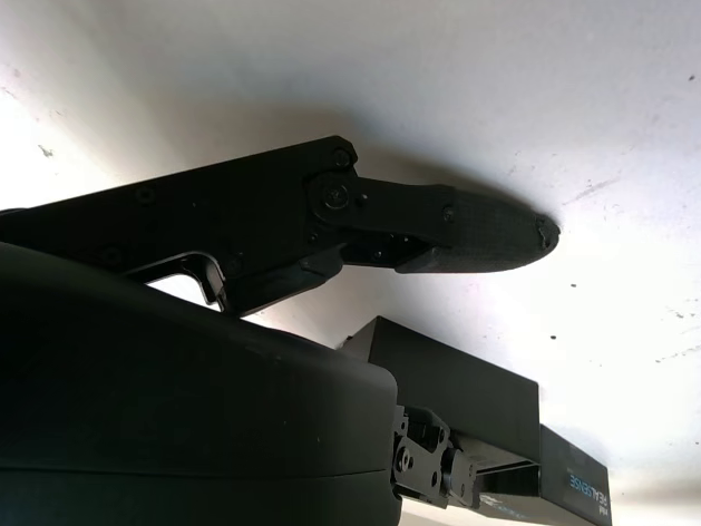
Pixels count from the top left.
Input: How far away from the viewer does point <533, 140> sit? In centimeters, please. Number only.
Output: 9.5
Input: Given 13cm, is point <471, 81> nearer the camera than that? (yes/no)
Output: Yes.
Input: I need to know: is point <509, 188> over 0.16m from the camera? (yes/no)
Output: No.
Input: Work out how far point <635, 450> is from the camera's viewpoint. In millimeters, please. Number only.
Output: 207
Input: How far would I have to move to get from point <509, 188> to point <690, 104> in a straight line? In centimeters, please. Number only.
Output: 3.8
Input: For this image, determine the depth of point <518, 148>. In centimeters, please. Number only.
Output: 9.7
